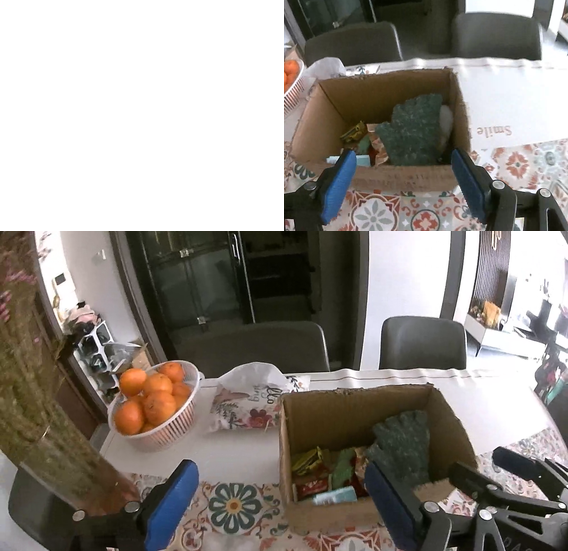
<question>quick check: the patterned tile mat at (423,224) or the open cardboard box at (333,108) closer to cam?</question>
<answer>the patterned tile mat</answer>
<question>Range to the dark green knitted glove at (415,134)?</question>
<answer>24.3 centimetres</answer>
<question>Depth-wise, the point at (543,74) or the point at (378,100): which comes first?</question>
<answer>the point at (378,100)</answer>
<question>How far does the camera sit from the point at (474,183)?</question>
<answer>8.4 centimetres</answer>
